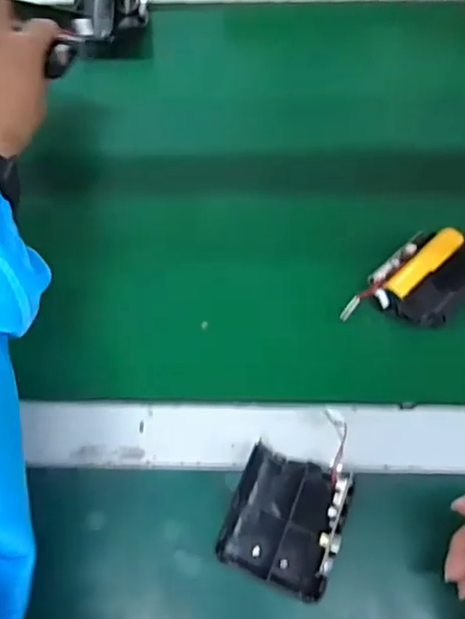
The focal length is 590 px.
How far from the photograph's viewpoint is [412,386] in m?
0.93

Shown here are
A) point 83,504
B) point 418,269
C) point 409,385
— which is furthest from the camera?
point 409,385

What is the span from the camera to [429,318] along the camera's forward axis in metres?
0.43

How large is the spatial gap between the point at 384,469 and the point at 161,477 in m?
0.15

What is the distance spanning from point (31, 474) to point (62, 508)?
3.1cm

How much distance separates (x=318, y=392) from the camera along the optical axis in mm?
947

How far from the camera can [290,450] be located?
1.328ft

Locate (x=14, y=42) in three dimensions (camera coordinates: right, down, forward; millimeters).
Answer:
(-152, -185, 402)

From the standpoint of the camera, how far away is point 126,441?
0.40 metres

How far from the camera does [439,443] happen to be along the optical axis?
408mm

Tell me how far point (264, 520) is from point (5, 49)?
36.1 cm

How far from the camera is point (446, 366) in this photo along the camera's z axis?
0.90m

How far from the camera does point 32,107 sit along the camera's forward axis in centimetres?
40.2

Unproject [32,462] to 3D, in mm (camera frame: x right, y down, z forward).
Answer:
(-135, 104, 387)

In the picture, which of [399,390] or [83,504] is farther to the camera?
[399,390]

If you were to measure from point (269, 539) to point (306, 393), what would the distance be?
590mm

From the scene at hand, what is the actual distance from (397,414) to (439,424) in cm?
2.9

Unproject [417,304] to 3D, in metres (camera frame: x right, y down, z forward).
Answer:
(0.131, -0.003, 0.432)

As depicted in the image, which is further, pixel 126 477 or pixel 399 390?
pixel 399 390

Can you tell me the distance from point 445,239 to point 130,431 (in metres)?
0.27

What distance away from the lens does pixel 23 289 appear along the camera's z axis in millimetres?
330

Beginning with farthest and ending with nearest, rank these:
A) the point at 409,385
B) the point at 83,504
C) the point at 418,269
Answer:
the point at 409,385 > the point at 418,269 > the point at 83,504
